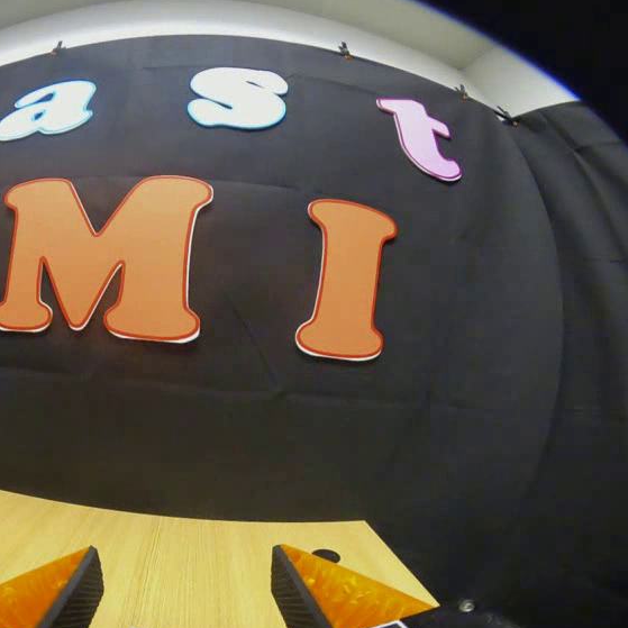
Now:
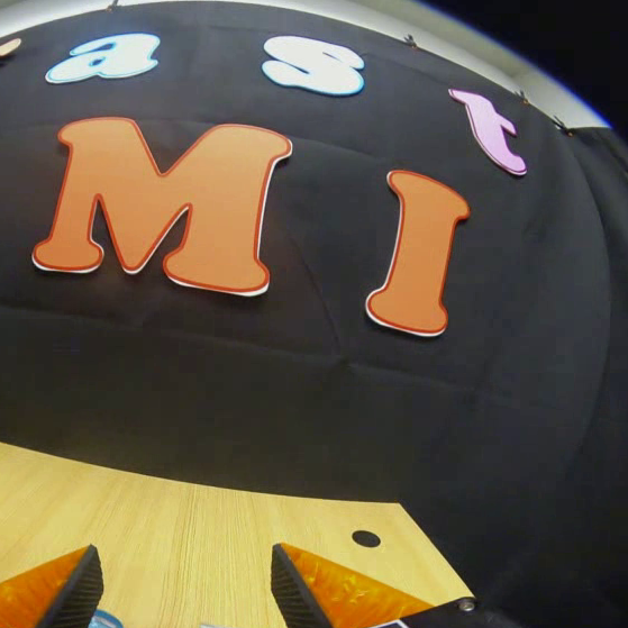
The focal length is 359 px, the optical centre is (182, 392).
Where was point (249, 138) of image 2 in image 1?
[173, 189]
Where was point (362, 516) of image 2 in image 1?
[323, 535]
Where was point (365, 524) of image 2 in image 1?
[326, 542]
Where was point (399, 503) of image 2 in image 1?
[363, 520]
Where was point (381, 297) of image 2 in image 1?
[310, 329]
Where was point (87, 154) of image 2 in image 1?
[30, 218]
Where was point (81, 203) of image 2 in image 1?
[29, 266]
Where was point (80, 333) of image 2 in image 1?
[39, 384]
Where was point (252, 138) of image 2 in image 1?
[175, 189]
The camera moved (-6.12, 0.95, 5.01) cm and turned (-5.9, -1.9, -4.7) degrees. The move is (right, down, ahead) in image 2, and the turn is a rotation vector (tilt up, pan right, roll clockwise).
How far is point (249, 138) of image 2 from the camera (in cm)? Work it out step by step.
In image 1: (173, 189)
Lens distortion: too large to triangulate
Depth ≈ 37.8 cm
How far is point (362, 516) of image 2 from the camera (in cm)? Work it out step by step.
In image 1: (323, 535)
Lens distortion: too large to triangulate
Depth ≈ 53.2 cm
